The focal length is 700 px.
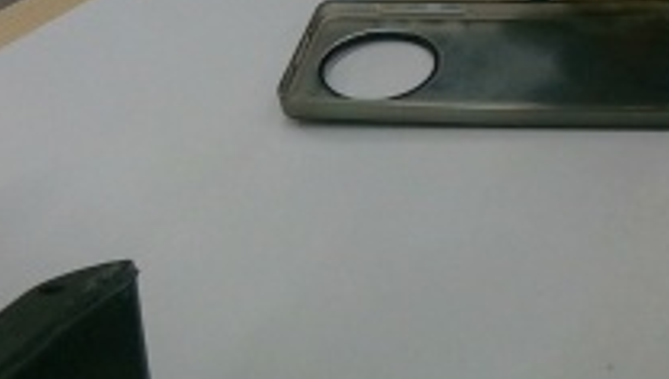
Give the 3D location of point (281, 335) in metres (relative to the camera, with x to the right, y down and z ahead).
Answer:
(-0.016, 0.046, 0.222)

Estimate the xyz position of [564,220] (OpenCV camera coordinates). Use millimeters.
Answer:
(79, 10, 231)

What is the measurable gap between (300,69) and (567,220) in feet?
0.487

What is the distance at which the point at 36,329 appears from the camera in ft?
0.254

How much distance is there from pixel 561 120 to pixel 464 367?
4.51 inches

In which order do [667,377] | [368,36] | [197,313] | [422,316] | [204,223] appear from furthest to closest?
[368,36], [204,223], [197,313], [422,316], [667,377]

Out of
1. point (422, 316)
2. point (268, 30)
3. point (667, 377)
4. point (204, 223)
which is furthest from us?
point (268, 30)

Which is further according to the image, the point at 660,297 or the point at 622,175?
the point at 622,175

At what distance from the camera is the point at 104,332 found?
0.279 ft

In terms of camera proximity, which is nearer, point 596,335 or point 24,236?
point 596,335

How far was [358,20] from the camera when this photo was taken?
34.6cm

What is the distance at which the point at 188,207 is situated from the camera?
27.6 cm

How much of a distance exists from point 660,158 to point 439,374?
0.118 m

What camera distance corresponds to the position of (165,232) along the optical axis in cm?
26.9

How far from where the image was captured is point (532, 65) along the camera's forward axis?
28.8 cm

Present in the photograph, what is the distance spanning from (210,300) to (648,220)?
149 millimetres

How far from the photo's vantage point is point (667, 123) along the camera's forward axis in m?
0.251

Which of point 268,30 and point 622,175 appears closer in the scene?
point 622,175

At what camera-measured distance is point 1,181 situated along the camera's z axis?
0.314 m

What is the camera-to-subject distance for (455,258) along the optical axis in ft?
0.751

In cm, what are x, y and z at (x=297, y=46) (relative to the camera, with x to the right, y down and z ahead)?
(-1.6, -6.6, 33.3)

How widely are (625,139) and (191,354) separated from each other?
0.567 ft

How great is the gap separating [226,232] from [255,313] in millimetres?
42
